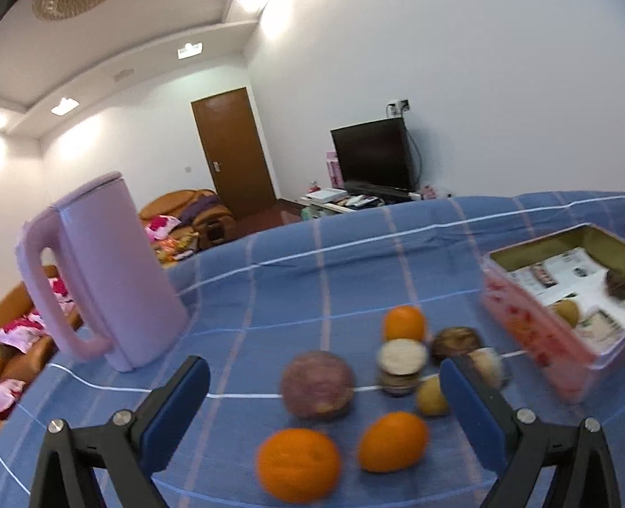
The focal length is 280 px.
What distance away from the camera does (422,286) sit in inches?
10.65

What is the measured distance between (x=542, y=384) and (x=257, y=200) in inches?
172.38

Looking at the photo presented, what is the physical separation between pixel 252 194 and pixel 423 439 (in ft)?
14.280

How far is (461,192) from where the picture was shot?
131.7cm

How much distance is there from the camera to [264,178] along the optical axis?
4.247 meters

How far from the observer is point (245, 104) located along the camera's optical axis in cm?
380.6

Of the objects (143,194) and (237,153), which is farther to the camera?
(237,153)

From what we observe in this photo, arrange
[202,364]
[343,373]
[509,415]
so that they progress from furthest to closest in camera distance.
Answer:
[343,373], [202,364], [509,415]

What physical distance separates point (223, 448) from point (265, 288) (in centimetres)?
20.0

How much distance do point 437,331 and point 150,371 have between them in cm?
29.8

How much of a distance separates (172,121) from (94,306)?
4.213 m

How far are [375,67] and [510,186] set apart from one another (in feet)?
3.735

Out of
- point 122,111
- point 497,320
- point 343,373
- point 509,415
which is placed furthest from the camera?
point 122,111

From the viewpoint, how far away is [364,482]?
0.115 metres

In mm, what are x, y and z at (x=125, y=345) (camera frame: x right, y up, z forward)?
(-217, -98, 252)

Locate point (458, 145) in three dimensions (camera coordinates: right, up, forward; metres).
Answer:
(0.745, 0.585, 1.221)

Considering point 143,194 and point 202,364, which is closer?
point 202,364

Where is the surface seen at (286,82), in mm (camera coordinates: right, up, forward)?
(-310, 1934, 2680)

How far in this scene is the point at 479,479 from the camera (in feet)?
0.300

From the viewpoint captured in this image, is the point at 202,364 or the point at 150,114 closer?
the point at 202,364

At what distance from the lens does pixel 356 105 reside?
6.045 ft

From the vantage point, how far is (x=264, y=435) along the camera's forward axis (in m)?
0.160

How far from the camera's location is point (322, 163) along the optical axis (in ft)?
8.792
